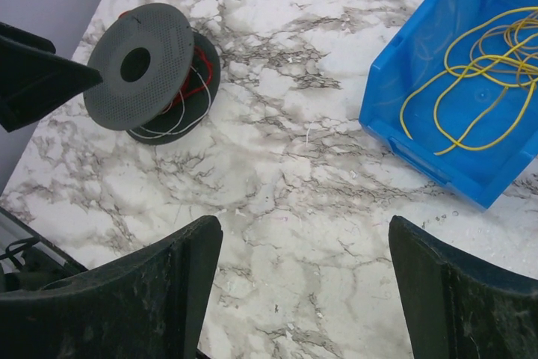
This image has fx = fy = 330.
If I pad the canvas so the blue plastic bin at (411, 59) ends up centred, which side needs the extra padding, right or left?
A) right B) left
A

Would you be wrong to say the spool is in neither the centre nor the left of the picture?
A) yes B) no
A

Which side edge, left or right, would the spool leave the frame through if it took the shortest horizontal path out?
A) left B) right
A

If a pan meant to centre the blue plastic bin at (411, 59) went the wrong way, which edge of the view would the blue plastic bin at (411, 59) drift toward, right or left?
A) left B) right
B

